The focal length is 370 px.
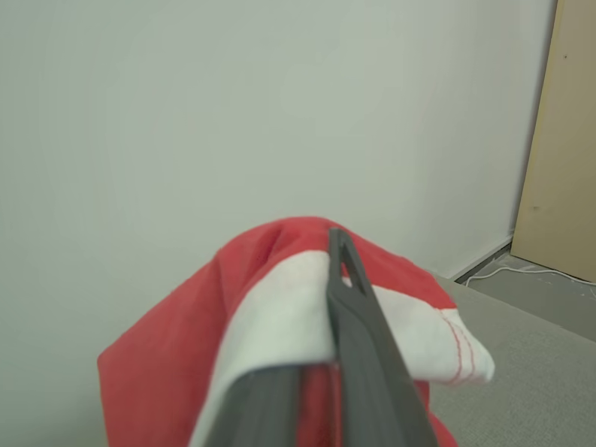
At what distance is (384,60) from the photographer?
2.229ft

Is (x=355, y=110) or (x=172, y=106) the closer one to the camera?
(x=172, y=106)

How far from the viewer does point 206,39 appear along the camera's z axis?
0.48 metres

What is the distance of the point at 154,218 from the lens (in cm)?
50.2

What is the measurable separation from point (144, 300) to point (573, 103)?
1246mm

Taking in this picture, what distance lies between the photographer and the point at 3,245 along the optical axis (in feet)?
1.34

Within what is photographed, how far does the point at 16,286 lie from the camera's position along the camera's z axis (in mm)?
426

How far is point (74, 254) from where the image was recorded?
1.489ft

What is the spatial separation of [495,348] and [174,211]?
468 millimetres

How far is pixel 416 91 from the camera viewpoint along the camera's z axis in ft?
2.49

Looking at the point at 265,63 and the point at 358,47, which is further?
the point at 358,47

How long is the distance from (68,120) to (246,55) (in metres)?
0.25

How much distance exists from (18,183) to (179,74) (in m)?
0.22

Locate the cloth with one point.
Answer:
(166, 370)

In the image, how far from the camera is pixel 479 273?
136.3 centimetres

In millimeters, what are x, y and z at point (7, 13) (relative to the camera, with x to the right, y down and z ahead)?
(-294, -213, 356)

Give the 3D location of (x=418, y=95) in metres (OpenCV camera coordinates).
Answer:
(0.259, -0.278, 0.766)

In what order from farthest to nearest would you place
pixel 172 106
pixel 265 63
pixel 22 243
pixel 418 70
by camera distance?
pixel 418 70 → pixel 265 63 → pixel 172 106 → pixel 22 243
